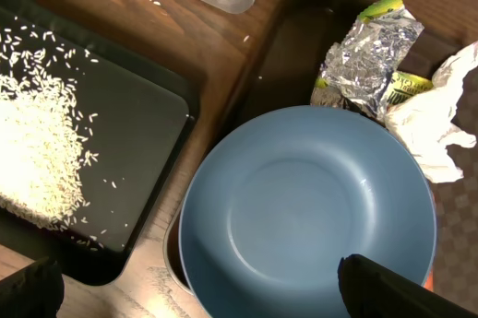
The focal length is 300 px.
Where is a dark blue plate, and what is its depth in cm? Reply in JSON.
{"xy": [306, 203], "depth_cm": 27.7}
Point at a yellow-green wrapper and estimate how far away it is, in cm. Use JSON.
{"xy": [404, 85], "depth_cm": 26.0}
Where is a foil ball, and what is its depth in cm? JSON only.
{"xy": [367, 55], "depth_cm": 23.2}
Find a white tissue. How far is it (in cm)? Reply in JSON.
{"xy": [436, 120], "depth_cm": 24.7}
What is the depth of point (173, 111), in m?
0.271
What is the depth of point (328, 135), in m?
0.252
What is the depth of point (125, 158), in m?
0.275
